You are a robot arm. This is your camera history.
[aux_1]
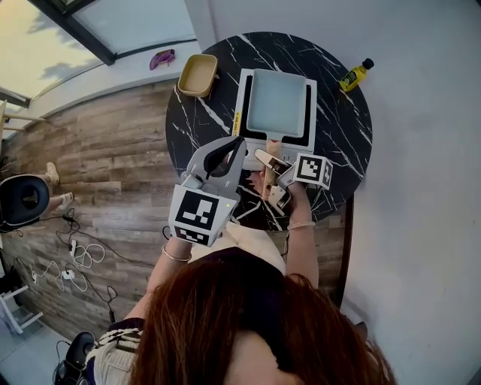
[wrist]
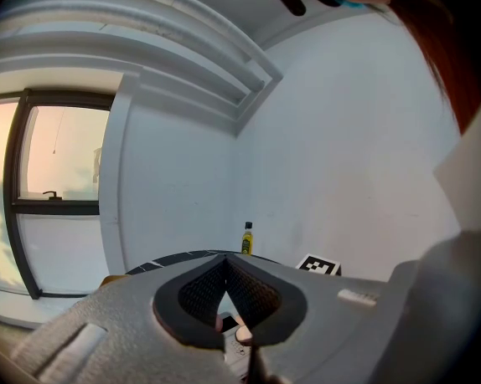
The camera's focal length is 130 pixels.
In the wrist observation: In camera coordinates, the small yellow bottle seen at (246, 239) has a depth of 60 cm.
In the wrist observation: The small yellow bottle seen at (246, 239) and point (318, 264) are 44 cm apart.
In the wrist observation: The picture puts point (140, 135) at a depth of 63 cm.
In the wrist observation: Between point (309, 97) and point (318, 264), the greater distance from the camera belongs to point (309, 97).
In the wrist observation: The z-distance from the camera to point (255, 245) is 102 cm.
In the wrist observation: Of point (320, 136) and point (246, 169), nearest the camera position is point (320, 136).
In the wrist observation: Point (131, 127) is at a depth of 57 cm.
